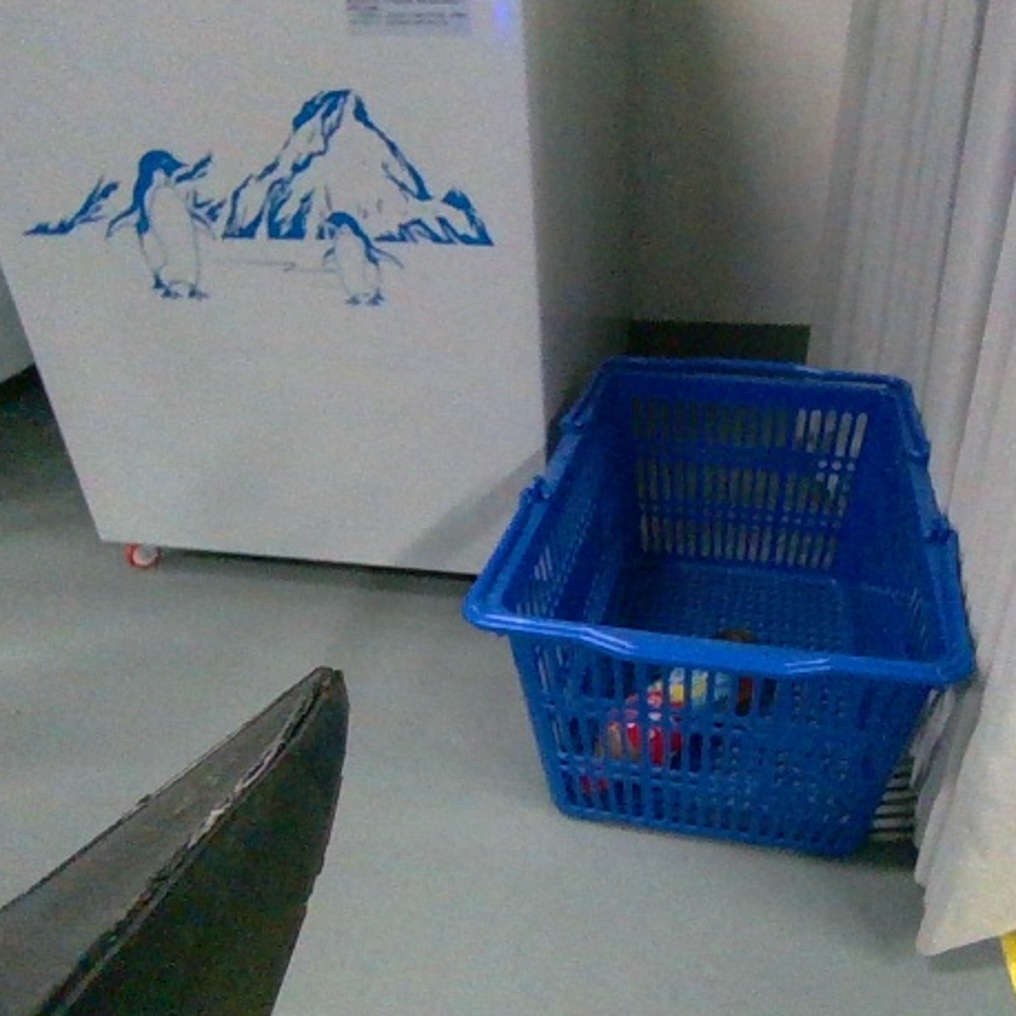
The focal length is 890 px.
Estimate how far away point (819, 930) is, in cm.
65.3
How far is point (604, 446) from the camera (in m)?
0.849
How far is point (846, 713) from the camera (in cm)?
59.8
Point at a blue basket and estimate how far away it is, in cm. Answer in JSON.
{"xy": [724, 504], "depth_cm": 95.6}
